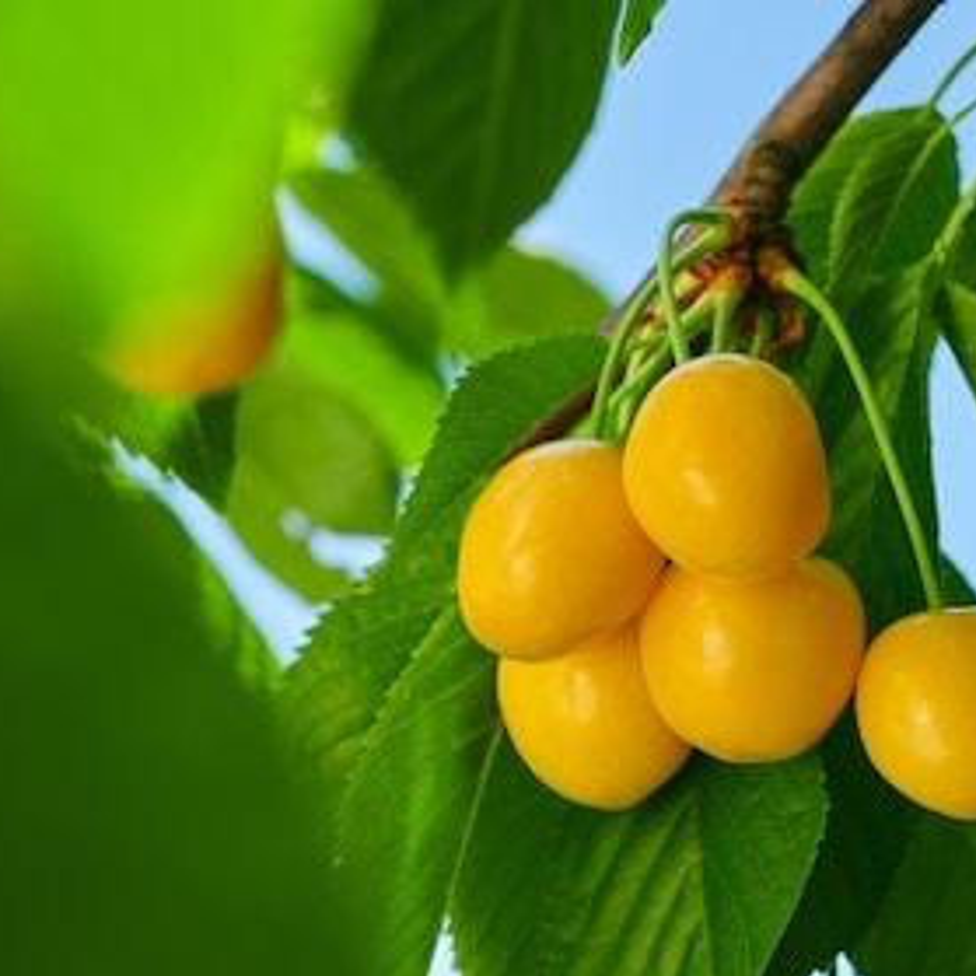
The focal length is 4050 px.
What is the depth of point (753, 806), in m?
0.40
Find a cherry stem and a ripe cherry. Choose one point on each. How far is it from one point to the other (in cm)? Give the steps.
Cherry stem: at (872, 425), depth ≈ 41.4 cm
Ripe cherry: at (550, 550), depth ≈ 38.5 cm
Gap in the image plane ≈ 3.4 cm
Depth gap = 41.4 − 38.5 = 2.9 cm
Straight-line distance = √(gap in the image plane² + depth gap²) = √(3.4² + 2.9²) = 4.5 cm
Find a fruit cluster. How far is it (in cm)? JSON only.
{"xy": [729, 613], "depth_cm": 38.2}
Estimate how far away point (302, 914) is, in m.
0.19
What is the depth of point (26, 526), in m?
0.19
